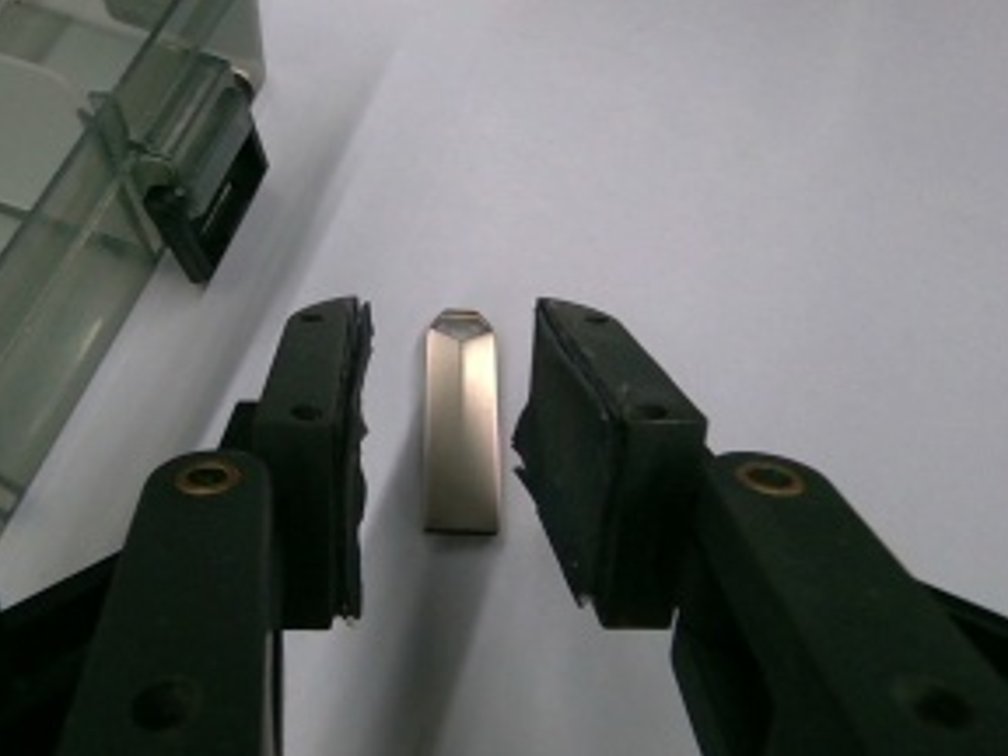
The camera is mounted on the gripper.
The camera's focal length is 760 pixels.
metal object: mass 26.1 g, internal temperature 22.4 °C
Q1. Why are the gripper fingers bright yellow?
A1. The gripper fingers aren't yellow; they are black.

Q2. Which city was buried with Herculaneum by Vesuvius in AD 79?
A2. Pompeii was buried along with Herculaneum when Vesuvius erupted in AD 79.

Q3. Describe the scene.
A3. Two black gripper fingers sit open on either side of a small, shiny metal object on a pale surface. At the upper left is part of a clear plastic container with a black piece on its side.

Q4. Edge to edge, how wide is the metal USB stick at [463, 421] (m)?
A4. About 0.013 meters, judging by the image.

Q5. What is the longest dimension of the metal USB stick at [463, 421] (m)?
A5. 0.039 meters or so.

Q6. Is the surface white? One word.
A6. Yes

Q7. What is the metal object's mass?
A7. The metal object's mass is 26.1 g.

